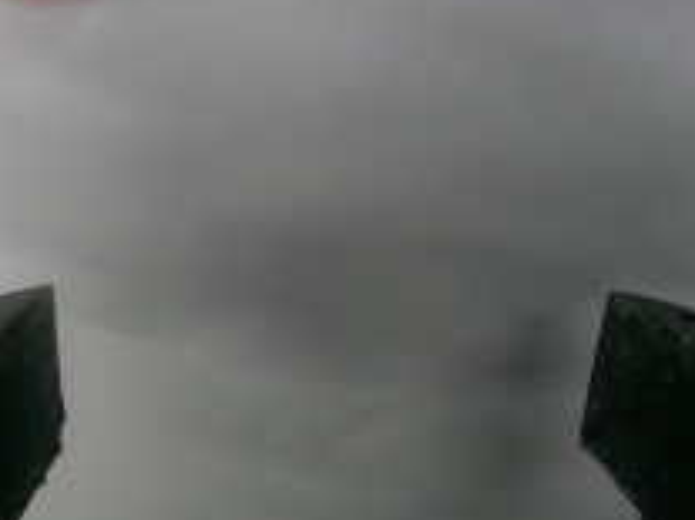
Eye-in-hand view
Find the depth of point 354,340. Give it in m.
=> approx. 0.127 metres
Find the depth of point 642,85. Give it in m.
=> approx. 0.120 metres
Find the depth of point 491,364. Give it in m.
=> approx. 0.127 metres
